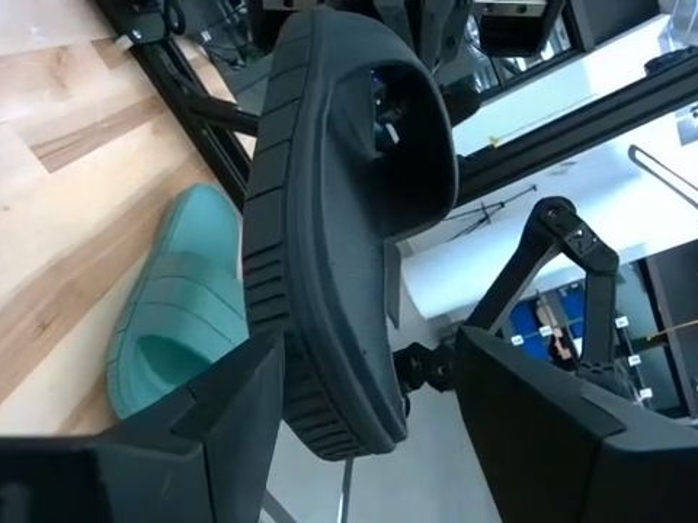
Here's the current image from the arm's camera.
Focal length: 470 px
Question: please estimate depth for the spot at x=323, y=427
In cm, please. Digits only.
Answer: 13.3

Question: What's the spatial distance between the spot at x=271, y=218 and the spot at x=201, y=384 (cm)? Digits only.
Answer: 6.1

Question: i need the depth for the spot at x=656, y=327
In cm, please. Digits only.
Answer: 505.2

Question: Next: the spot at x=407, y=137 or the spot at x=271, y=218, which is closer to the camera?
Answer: spot at x=271, y=218

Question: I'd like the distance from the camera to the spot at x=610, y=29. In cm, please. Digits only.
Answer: 494.1

